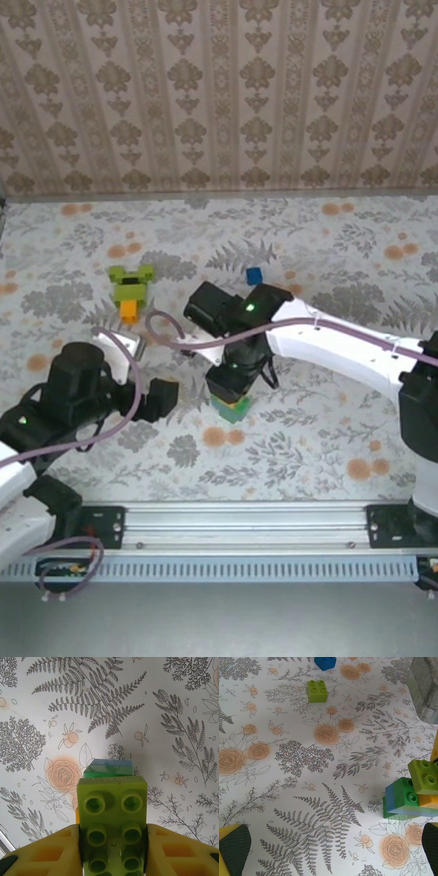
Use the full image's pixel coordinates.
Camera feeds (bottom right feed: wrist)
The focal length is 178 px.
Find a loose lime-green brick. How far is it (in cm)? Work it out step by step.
Position in the image: (317, 690)
Edge pixels: (306, 691), (327, 691)
Apparent size = 327 − 306 = 21 px
Real size ≈ 3.6 cm
Distance from the camera = focal length × real size ÷ apparent size = 178 × 3.6 ÷ 21 = 30.5 cm
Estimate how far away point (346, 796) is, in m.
0.251
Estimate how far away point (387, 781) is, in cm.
27.6
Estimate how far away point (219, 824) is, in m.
0.203
